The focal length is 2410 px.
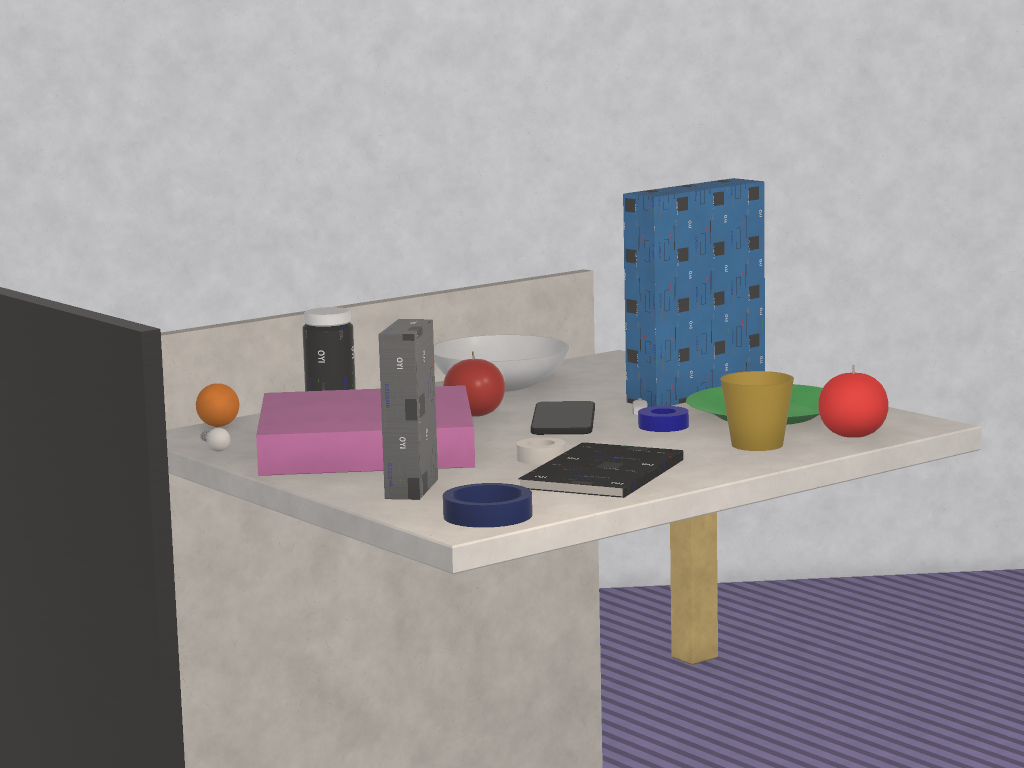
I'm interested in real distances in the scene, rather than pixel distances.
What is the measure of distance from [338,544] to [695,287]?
2.020 ft

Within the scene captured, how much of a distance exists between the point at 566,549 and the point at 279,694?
509 mm

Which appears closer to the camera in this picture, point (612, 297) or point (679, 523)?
point (679, 523)

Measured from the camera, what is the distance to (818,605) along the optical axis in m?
5.228

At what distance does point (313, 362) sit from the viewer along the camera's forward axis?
3.052 metres

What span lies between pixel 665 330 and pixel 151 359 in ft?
3.275

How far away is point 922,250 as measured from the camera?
529.4 cm

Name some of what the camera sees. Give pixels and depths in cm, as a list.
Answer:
- ball [217, 405]: 297.9 cm

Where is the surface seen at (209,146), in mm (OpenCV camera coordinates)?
(-644, -505, 5133)

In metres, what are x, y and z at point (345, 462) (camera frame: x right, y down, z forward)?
(-0.190, 0.090, 2.756)

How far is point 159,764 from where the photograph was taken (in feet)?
7.443

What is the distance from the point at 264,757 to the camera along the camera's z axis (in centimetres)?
324.8

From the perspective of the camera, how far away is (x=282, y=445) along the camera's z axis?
274.7 cm

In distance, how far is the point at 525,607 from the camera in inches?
137.38

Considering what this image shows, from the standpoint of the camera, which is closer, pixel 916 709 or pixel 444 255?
pixel 916 709

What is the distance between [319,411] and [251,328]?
1.037 feet

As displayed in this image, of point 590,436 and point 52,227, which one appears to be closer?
point 590,436

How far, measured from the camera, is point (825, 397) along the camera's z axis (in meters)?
2.845
